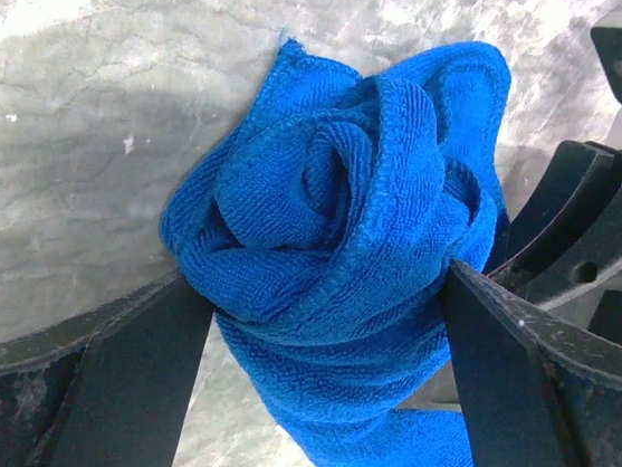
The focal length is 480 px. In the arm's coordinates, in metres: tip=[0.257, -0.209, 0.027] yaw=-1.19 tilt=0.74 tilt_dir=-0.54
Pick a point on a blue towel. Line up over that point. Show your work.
Blue towel: at (326, 212)
Where the gripper would land: (324, 267)
Error right in the picture ≈ -0.007 m
Error up in the picture ≈ 0.025 m
Picture right, in the arm's axes = (cos(yaw), sin(yaw)) = (cos(-1.19), sin(-1.19)) = (0.372, -0.928)
Picture up, in the arm's axes = (-sin(yaw), cos(yaw)) = (0.928, 0.372)
Move = error right · picture right + error up · picture up = -0.007 · (0.372, -0.928) + 0.025 · (0.928, 0.372) = (0.021, 0.016) m
Target = tip + move = (0.257, -0.209) + (0.021, 0.016) = (0.278, -0.193) m
Distance to move = √(0.021² + 0.016²) = 0.026 m
Lined up before moving (within 0.02 m)? 0.026 ≥ 0.02, so no
